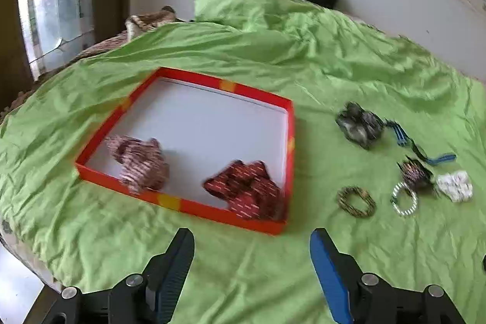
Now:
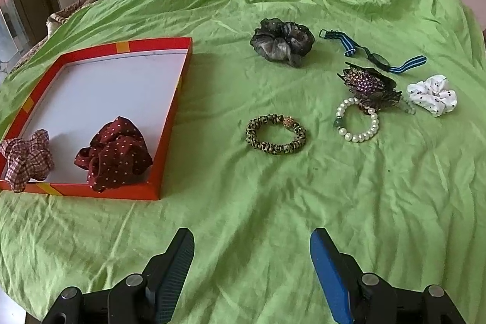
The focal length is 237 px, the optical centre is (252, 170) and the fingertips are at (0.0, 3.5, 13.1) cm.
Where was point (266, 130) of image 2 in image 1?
[350, 197]
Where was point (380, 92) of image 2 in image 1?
[424, 182]
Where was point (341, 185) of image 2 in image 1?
[395, 245]
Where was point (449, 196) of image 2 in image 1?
[457, 262]
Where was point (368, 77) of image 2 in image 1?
[417, 169]
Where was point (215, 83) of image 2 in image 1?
[311, 149]
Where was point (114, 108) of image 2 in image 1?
[227, 144]
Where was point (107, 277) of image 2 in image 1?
[240, 292]
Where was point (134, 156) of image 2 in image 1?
[271, 197]
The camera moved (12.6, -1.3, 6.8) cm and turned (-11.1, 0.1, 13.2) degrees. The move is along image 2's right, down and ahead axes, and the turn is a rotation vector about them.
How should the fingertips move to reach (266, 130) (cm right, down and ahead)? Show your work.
Same point in image 1: (350, 197)
Lens distortion: too large to triangulate
Estimated depth ≈ 25.7 cm
Right of the camera = (x − centre x) × depth ÷ focal length = (266 − 252) × 25.7 ÷ 237 = 1.5 cm
Down from the camera = (y − centre y) × depth ÷ focal length = (130 − 170) × 25.7 ÷ 237 = -4.3 cm
From the fingertips = (right, down, depth) − fingertips = (1.5, -4.3, 25.7) − (0.0, 3.5, 13.1) = (1.5, -7.8, 12.6) cm
Is that point where the fingertips would close? no
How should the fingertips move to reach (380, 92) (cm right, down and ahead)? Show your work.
Same point in image 1: (424, 182)
Lens distortion: too large to triangulate
Estimated depth ≈ 26.3 cm
Right of the camera ≈ 16.6 cm
Down from the camera ≈ -10.2 cm
From the fingertips = (right, down, depth) − fingertips = (16.6, -10.2, 26.3) − (0.0, 3.5, 13.1) = (16.6, -13.7, 13.2) cm
Is that point where the fingertips would close? no
